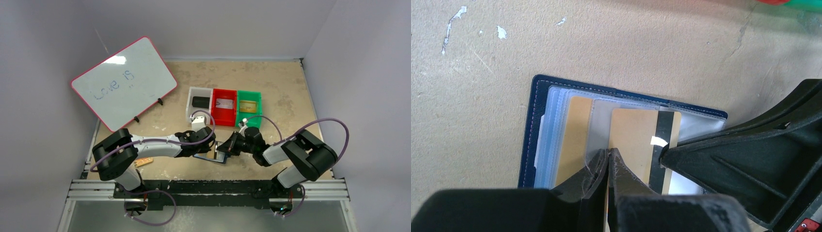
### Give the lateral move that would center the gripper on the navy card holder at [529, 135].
Left 0.054 m

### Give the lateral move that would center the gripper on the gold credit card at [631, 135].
Right 0.017 m

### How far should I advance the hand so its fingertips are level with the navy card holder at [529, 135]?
Roughly 0.006 m

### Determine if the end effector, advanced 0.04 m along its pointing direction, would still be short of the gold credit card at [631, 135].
Nope

